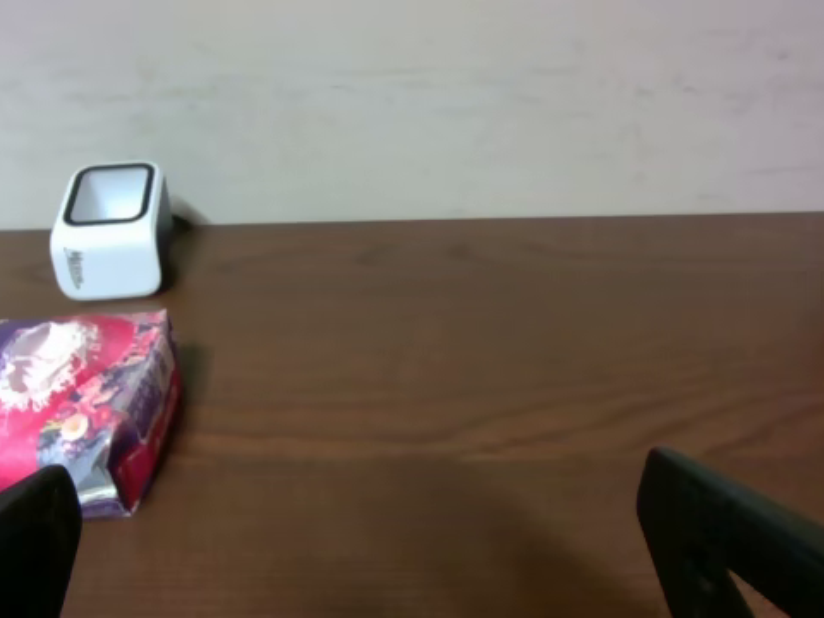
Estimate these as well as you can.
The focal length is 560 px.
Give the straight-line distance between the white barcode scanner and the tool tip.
433 millimetres

